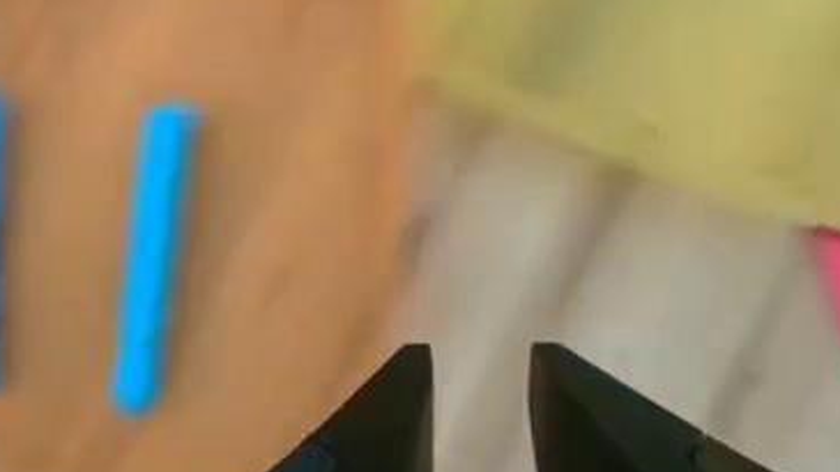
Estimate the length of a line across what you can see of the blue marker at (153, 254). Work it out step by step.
Real span ≈ 12.2 cm
Opposite edges: (130, 416), (175, 103)
Span in the image = √((175 - 130)² + (416 - 103)²) = 316 px
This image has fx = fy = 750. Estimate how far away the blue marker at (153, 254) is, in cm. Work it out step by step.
Depth = focal length · real span / span in the image = 750 · 12.2 / 316 = 29.0 cm
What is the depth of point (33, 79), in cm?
29.9
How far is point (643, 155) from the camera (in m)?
0.307
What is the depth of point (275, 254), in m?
0.303
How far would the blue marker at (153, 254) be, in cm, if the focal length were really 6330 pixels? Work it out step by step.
Depth = focal length · real span / span in the image = 6330 · 12.2 / 316 = 244.4 cm
